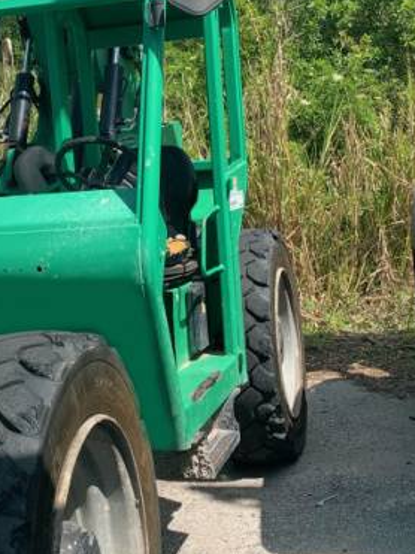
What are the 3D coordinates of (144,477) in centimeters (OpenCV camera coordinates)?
(-19, 60, 310)

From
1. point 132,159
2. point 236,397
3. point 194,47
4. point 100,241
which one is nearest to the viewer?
point 100,241

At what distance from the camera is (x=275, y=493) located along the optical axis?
502 centimetres

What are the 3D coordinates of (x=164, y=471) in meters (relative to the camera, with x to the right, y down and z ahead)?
(-0.18, 0.81, 4.33)

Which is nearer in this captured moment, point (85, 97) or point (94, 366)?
point (94, 366)

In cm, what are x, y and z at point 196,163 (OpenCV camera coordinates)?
(-6, -59, 522)

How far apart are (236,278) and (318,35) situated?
869 centimetres

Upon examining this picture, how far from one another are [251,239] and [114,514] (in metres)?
2.71

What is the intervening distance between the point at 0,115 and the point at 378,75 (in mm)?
7606

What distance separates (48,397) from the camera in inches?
97.0

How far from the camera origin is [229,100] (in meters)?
5.07

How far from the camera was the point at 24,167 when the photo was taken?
4.00 meters

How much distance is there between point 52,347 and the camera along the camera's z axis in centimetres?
269

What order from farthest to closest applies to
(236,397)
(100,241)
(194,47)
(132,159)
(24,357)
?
(194,47)
(236,397)
(132,159)
(100,241)
(24,357)

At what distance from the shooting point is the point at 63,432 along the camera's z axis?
2532 mm

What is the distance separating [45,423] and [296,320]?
3.68 meters

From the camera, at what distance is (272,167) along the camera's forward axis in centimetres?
877

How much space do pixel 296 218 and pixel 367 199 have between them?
673 millimetres

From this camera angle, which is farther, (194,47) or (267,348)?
(194,47)

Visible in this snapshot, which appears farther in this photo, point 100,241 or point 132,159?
point 132,159

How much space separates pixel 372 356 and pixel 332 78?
12.8 feet

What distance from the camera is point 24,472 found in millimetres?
2304

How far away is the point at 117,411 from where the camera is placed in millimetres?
2911
